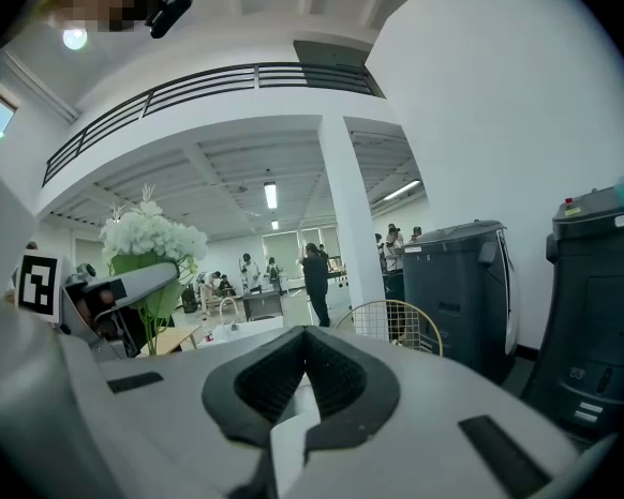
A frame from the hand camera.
How far does the camera sit from point (184, 199)?
2.59 m

I want to know how far point (195, 110) is from the camera.
1.03 m

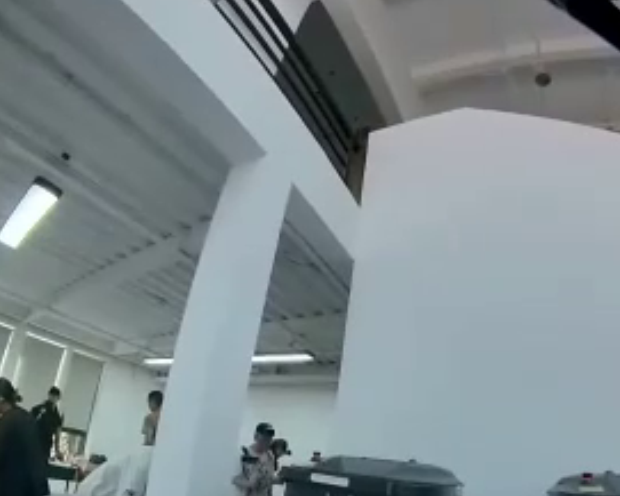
How far does the camera sit from point (554, 266)?
1.68 m

I want to know how far point (195, 92) is from the camera.
1.48 m

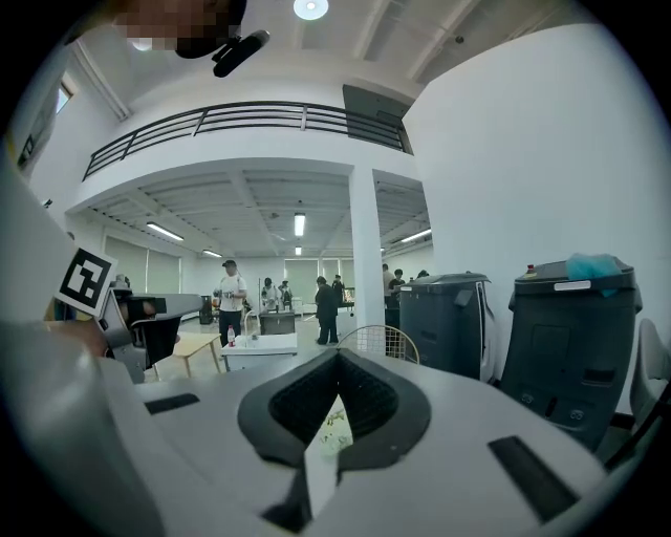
How far does the camera sit from point (364, 317)?
1.43 m

I want to know how far point (276, 319) is from the camera.
3.34 m

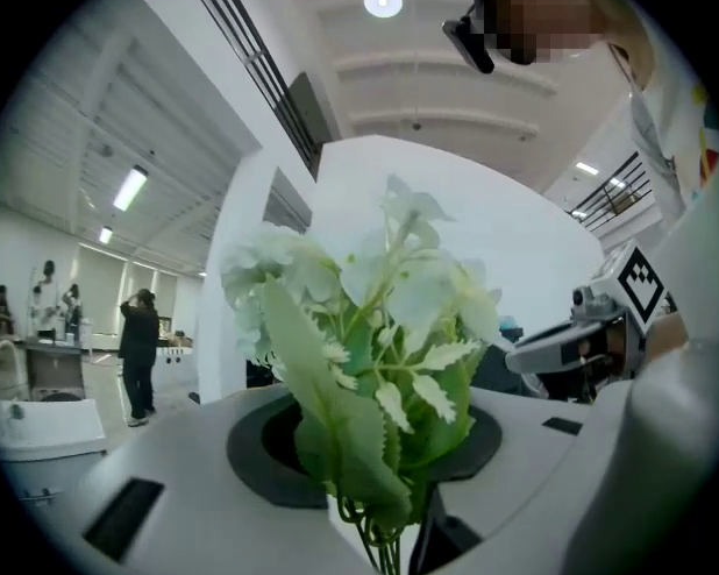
How far does the camera sit from point (232, 384)?
0.82 m

I want to know how far point (290, 197) is from the camera.
1.74 m

